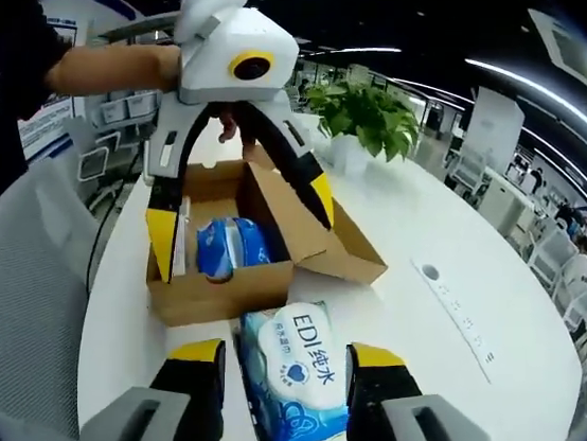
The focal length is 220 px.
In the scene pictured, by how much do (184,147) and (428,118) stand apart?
672.6 cm

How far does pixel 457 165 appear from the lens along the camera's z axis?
100.10 inches

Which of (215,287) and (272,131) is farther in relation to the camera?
(215,287)

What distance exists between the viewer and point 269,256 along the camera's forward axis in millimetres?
279

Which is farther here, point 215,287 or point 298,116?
point 298,116

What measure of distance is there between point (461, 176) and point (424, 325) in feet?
10.482

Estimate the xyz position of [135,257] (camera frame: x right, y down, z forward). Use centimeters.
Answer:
(-26.2, 5.5, 30.0)

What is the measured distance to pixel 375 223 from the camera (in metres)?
0.480

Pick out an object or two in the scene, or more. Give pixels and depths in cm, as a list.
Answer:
- white tabletop (445, 359): 22.1 cm
- open cardboard shoe box (223, 285): 20.7 cm

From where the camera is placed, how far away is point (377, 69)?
4946 millimetres

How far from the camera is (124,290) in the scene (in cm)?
24.5

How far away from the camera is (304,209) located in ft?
1.303

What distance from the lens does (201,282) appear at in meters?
0.196

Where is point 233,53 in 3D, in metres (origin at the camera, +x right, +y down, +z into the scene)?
(-0.032, -0.095, 0.097)

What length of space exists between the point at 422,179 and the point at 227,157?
78.0 cm

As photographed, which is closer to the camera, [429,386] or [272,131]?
[272,131]

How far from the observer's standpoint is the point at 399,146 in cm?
56.0

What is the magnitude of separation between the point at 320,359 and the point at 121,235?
15.78 inches
